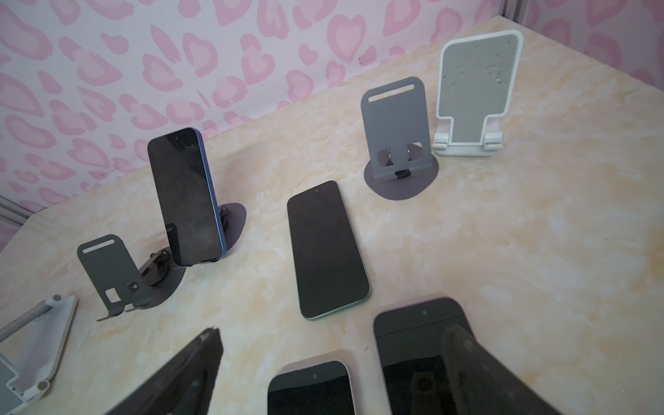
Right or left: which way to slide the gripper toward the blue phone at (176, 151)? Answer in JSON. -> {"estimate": "left"}
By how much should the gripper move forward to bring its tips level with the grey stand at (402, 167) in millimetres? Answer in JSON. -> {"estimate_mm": 166}
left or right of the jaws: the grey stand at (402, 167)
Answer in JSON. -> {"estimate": "right"}
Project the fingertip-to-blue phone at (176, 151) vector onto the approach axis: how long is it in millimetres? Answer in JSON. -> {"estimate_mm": 210}
